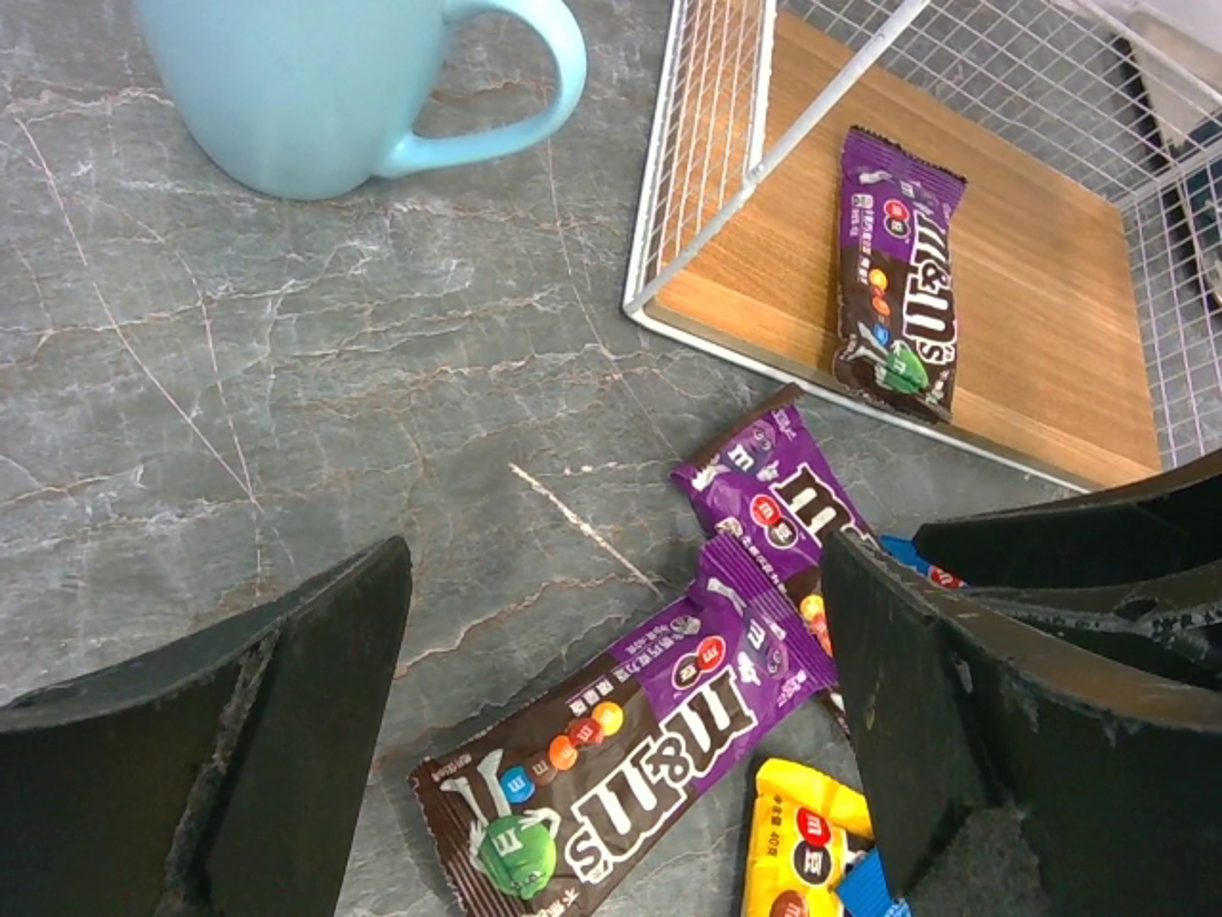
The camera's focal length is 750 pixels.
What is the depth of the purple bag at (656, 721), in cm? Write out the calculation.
True size: about 12.8 cm
Edges: (450, 881), (796, 614)
Size in the image = sqrt((796 - 450)^2 + (881 - 614)^2) = 437 px
Distance = focal length * true size / size in the image = 750 * 12.8 / 437 = 22.0 cm
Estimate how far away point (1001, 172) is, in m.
0.394
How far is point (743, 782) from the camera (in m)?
0.243
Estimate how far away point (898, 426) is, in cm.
32.2
